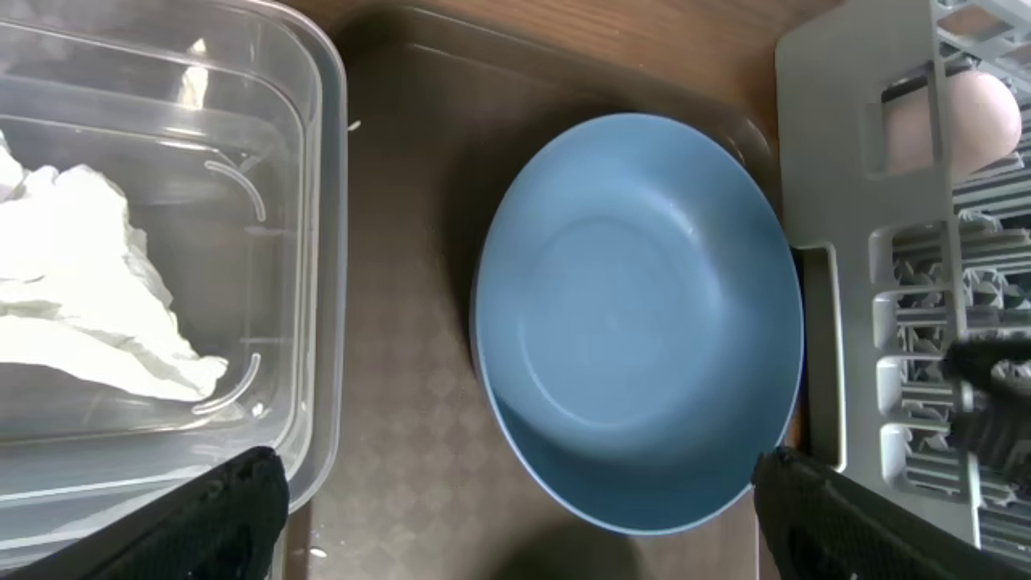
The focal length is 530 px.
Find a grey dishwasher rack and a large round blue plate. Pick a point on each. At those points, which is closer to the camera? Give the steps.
Grey dishwasher rack: at (838, 323), depth ≈ 33.9 cm
Large round blue plate: at (645, 323), depth ≈ 30.4 cm
Depths: 30.4 < 33.9
Answer: large round blue plate
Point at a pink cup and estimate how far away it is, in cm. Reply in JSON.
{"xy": [960, 118], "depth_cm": 30.6}
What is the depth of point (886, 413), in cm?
31.5
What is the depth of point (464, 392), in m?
0.256
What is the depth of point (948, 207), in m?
0.289
